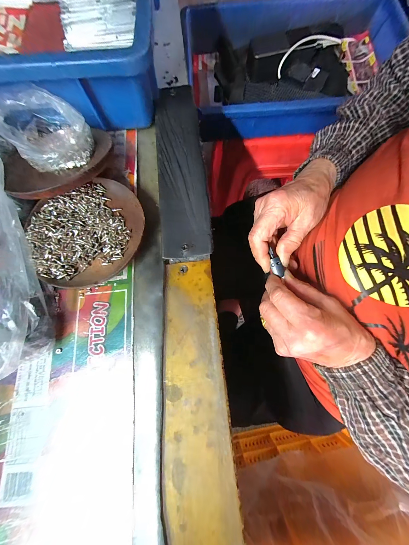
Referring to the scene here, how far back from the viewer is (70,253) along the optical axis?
18.8 cm

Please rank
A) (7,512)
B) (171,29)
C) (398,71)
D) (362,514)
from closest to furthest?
(7,512)
(398,71)
(171,29)
(362,514)

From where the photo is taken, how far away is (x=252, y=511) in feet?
1.307

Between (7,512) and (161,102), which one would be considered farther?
(161,102)

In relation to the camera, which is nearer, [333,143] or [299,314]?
[299,314]

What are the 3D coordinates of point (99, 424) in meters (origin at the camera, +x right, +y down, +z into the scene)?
(-0.087, 0.127, 0.164)

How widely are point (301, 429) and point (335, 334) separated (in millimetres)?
234

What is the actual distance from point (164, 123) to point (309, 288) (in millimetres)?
249

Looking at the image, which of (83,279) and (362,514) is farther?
(362,514)

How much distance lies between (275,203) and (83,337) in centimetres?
22.3

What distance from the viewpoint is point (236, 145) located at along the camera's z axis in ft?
1.381

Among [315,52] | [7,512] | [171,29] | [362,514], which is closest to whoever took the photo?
[7,512]

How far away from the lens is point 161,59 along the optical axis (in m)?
0.275

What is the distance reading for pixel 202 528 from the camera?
0.145m

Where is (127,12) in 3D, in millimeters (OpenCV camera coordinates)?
(-92, -310, 234)

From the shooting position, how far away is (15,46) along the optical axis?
276 mm

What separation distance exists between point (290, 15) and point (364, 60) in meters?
0.191

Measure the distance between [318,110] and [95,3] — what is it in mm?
346

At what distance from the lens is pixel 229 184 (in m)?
0.493

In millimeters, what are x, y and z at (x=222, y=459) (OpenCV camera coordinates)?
(14, 147, 154)

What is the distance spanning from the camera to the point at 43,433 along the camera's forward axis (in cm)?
16.4

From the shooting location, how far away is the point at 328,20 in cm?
43.0

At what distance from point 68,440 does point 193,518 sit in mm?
114
